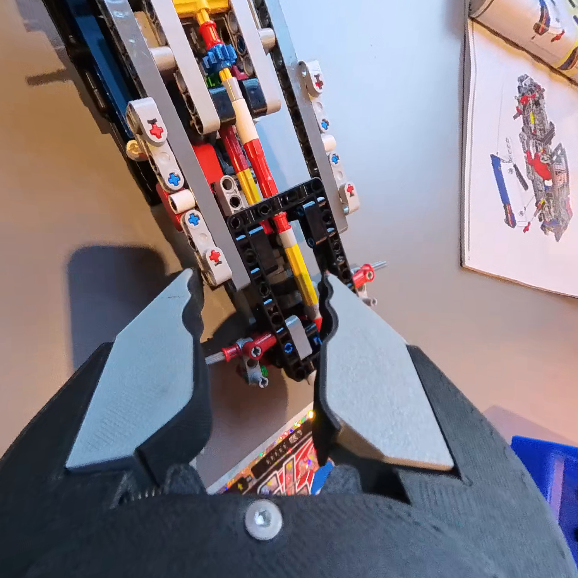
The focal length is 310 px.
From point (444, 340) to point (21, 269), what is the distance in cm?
28.2

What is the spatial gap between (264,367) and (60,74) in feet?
0.625

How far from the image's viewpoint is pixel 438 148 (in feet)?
0.948

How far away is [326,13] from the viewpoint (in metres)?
0.253

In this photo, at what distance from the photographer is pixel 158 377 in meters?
0.076

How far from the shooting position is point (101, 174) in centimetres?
16.3

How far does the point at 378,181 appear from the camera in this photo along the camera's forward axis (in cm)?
25.2

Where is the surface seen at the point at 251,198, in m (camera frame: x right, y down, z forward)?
(-0.018, -0.040, 0.142)

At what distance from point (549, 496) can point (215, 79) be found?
299 mm

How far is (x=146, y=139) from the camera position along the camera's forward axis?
0.115 m

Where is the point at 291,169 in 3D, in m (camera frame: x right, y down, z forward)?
(0.000, -0.080, 0.218)

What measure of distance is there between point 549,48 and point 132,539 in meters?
0.505

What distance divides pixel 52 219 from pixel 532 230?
397 millimetres

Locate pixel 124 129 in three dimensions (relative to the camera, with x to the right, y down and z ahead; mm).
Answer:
(-73, -69, 134)

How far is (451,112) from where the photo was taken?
0.998ft

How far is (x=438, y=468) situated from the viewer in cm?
6.2

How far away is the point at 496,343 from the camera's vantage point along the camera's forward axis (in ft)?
0.937

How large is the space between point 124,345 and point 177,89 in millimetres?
107
